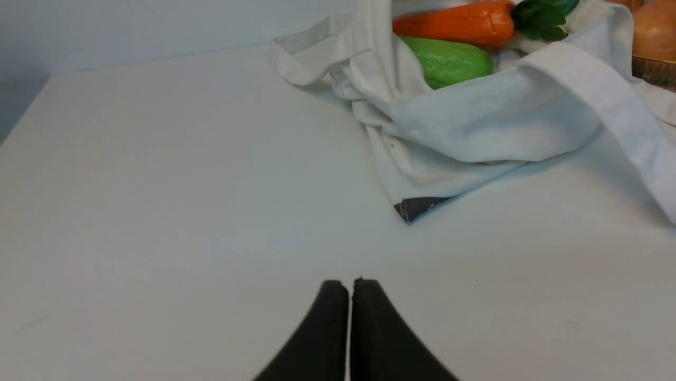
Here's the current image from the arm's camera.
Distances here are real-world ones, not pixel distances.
Question: How distant is point (x=52, y=200) from point (x=599, y=126)?
Answer: 424mm

Question: How distant is point (x=339, y=28) from point (x=91, y=281)?
Answer: 354mm

Question: How distant is point (x=573, y=41) from point (x=66, y=37)?
Answer: 485mm

Question: Point (x=573, y=41) is how far from the camera?
Answer: 310mm

Question: Figure out the depth difference between point (x=66, y=37) and the closer point (x=486, y=141)
Answer: 190mm

Question: Guess how far point (x=91, y=281) is from the lens.
Answer: 304mm

Question: distance from camera to point (x=599, y=126)?
Answer: 369mm

